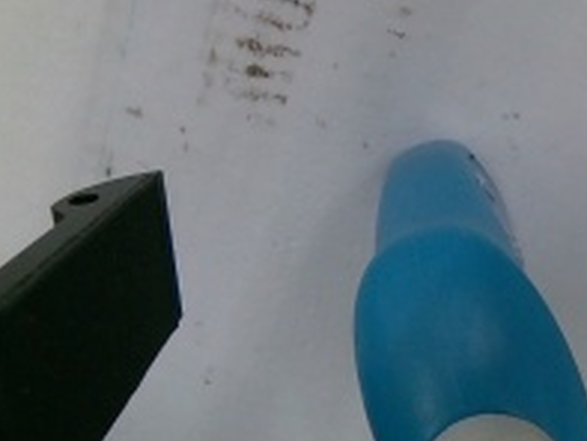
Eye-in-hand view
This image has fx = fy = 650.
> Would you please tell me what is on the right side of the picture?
It is a smooth, rounded blue object that narrows towards its far end, with a pale area at the bottom edge of the photo.
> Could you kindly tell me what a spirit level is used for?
A spirit level is used to check whether a surface is perfectly horizontal or vertical.
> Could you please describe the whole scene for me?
A pale, whitish surface fills the background, with brownish smudges and specks, mostly near the top. A black, angular part with a small hole, probably a gripper jaw, comes in from the left. A smooth, tapered blue object extends up from the lower right.
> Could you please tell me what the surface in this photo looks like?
A pale, whitish surface with dark smudges.
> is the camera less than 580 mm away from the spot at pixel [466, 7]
Yes
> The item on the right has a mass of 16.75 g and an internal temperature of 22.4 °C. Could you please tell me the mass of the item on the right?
The item on the right has a mass of 16.75 g.
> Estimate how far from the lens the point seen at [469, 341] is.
140 mm
